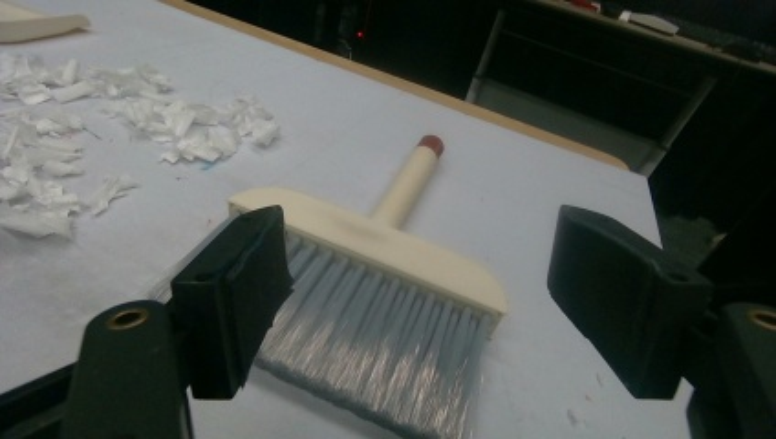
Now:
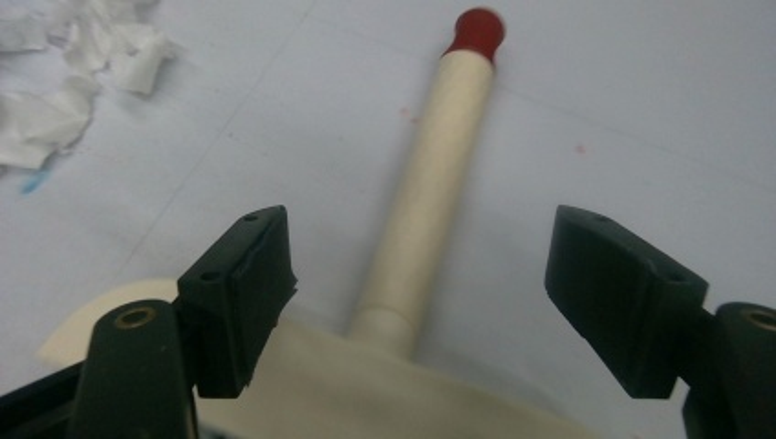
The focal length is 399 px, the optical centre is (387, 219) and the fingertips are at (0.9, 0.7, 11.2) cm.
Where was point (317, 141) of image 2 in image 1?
[347, 175]
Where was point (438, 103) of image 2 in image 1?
[409, 164]
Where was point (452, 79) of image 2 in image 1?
[417, 156]
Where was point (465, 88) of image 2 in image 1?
[423, 161]
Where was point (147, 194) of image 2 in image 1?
[261, 180]
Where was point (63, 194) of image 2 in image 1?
[221, 174]
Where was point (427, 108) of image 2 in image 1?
[403, 168]
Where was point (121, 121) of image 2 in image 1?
[251, 155]
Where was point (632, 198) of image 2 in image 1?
[504, 224]
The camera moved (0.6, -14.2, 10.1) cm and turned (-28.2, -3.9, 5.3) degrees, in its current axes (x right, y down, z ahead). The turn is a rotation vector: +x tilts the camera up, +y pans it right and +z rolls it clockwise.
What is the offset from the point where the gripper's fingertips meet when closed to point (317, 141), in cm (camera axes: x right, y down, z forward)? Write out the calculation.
Match in image 1: (347, 175)
Lens distortion: small
Without the rotation = (347, 175) rotated by (28.2, 3.9, -5.3) degrees = (354, -50)
Parallax in y = -50 - 141 = -191 px
Pixels from centre = -50 - 219 = -269 px
Depth = (focal length * move down - pixels from centre * move ahead) / parallax = (399 * (-14.2) - (-269) * 10.1) / (-191) = (-5665.8 - (-2716.9)) / (-191) = -2948.9 / (-191) = 15.4 cm
Right of the camera = (x - centre x) * depth / focal length = (317 - 387) * 15.4 / 399 = -2.7 cm
Down from the camera = (y - centre y) * depth / focal length = (141 - 219) * 15.4 / 399 = -3.0 cm
From the fingertips = (right, down, depth) - fingertips = (-2.7, -3.0, 15.4) - (0.9, 0.7, 11.2) = (-3.6, -3.7, 4.2) cm
Between the fingers? no
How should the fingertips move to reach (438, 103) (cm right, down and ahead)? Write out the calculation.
Match in image 1: (409, 164)
Lens distortion: small
Without the rotation = (409, 164) rotated by (28.2, 3.9, -5.3) degrees = (428, -76)
Parallax in y = -76 - 103 = -179 px
Pixels from centre = -76 - 219 = -295 px
Depth = (focal length * move down - pixels from centre * move ahead) / parallax = (399 * (-14.2) - (-295) * 10.1) / (-179) = (-5665.8 - (-2979.5)) / (-179) = -2686.3 / (-179) = 15.0 cm
Right of the camera = (x - centre x) * depth / focal length = (438 - 387) * 15.0 / 399 = 1.9 cm
Down from the camera = (y - centre y) * depth / focal length = (103 - 219) * 15.0 / 399 = -4.4 cm
From the fingertips = (right, down, depth) - fingertips = (1.9, -4.4, 15.0) - (0.9, 0.7, 11.2) = (1.0, -5.1, 3.8) cm
Between the fingers? no
